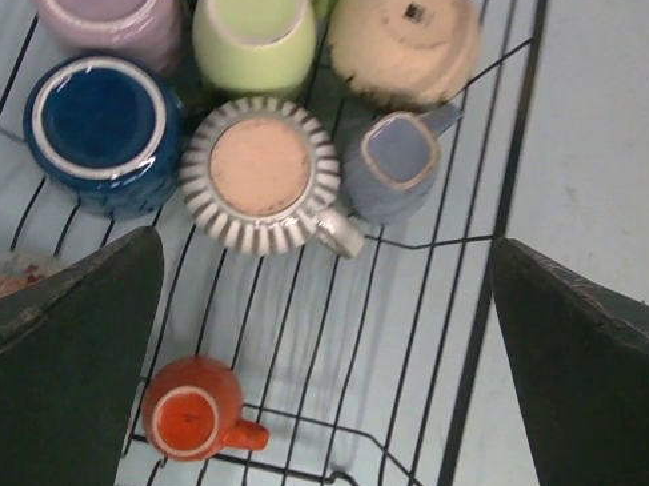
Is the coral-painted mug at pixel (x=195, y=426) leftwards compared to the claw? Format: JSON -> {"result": true}
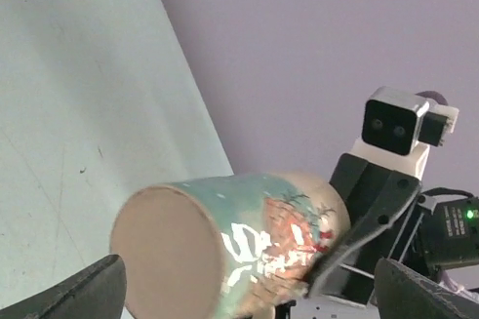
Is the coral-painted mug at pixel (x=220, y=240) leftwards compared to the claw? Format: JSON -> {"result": true}
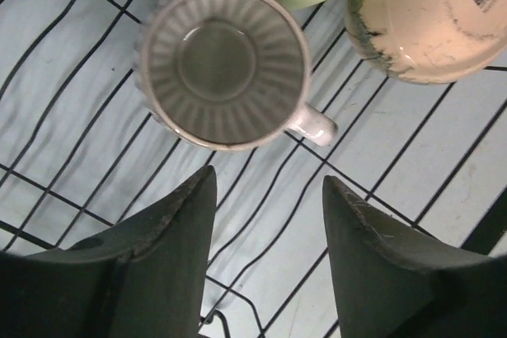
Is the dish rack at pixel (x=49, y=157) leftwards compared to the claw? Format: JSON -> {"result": true}
